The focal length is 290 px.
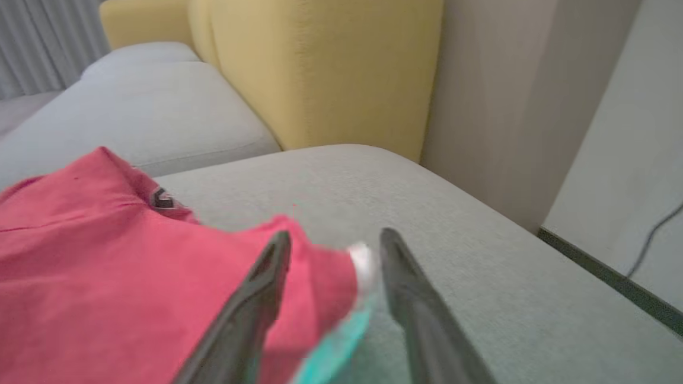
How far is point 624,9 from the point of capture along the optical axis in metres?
0.49

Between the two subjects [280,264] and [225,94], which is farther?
[225,94]

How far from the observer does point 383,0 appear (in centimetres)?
48.5

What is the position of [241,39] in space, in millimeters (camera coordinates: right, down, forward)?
(-266, -403, 791)

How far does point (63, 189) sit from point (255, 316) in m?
0.19

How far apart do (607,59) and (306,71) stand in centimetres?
54.0

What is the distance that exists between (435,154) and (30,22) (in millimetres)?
3611

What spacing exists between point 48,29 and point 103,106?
2990mm

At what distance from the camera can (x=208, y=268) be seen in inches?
6.39

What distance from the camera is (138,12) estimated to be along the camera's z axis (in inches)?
82.28

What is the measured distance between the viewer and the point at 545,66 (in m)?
0.47

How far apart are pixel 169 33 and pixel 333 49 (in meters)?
2.34

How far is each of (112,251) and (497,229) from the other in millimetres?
305

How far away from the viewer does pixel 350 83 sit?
522mm

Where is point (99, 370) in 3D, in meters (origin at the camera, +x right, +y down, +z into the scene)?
(-0.112, 0.082, 0.121)

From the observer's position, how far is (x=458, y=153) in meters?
0.63

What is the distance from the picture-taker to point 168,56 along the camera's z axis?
153.0 cm

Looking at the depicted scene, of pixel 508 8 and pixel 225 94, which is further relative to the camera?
pixel 225 94

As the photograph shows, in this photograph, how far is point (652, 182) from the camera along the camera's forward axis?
1.780 feet

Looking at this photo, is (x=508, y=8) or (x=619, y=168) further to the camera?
(x=619, y=168)

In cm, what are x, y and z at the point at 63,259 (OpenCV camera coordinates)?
(-15.5, 3.7, 15.0)

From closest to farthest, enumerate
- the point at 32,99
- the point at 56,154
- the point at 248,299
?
the point at 248,299, the point at 56,154, the point at 32,99

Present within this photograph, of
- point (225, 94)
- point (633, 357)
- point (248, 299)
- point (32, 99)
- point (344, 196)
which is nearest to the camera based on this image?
point (248, 299)
